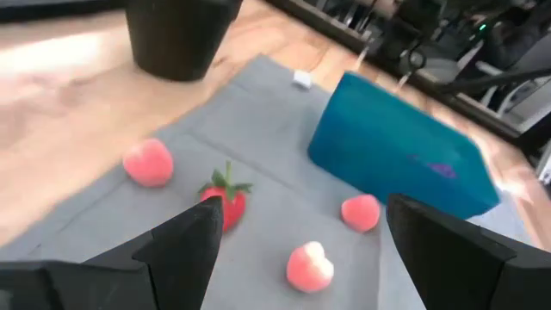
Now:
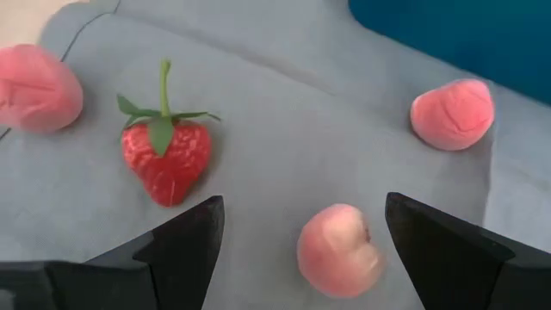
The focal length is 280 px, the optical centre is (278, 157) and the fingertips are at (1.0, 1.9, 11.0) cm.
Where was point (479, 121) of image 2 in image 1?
[372, 215]
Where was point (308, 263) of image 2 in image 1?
[294, 270]
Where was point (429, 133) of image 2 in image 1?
[350, 220]
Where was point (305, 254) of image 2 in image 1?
[292, 265]
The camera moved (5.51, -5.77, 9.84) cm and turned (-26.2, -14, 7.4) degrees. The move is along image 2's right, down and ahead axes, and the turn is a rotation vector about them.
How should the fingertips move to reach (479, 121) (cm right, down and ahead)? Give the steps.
Match in image 1: (372, 215)
Lens distortion: small
With the camera's turn undone = (372, 215) rotated by (26.2, 14, -7.4) degrees = (460, 63)
Parallax in y = 63 - 121 = -58 px
Pixels from centre = 63 - 157 = -94 px
Depth = (focal length * move down - pixels from centre * move ahead) / parallax = (280 * (-5.77) - (-94) * 9.84) / (-58) = (-1615.6 - (-924.96)) / (-58) = -690.64 / (-58) = 11.9 cm
Right of the camera ≈ 8.7 cm
Down from the camera ≈ -1.6 cm
From the fingertips = (right, down, depth) - fingertips = (8.7, -1.6, 11.9) - (1.0, 1.9, 11.0) = (7.7, -3.5, 0.9) cm
Between the fingers? no
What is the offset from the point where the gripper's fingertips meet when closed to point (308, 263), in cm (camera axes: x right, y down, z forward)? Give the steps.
Match in image 1: (294, 270)
Lens distortion: small
With the camera's turn undone = (294, 270) rotated by (26.2, 14, -7.4) degrees = (368, 131)
Parallax in y = 131 - 263 = -132 px
Pixels from centre = 131 - 157 = -26 px
Depth = (focal length * move down - pixels from centre * move ahead) / parallax = (280 * (-5.77) - (-26) * 9.84) / (-132) = (-1615.6 - (-255.84)) / (-132) = -1359.76 / (-132) = 10.3 cm
Right of the camera = (x - centre x) * depth / focal length = (308 - 278) * 10.3 / 280 = 1.1 cm
Down from the camera = (y - centre y) * depth / focal length = (263 - 157) * 10.3 / 280 = 3.9 cm
From the fingertips = (right, down, depth) - fingertips = (1.1, 3.9, 10.3) - (1.0, 1.9, 11.0) = (0.1, 2.0, -0.7) cm
Between the fingers? maybe
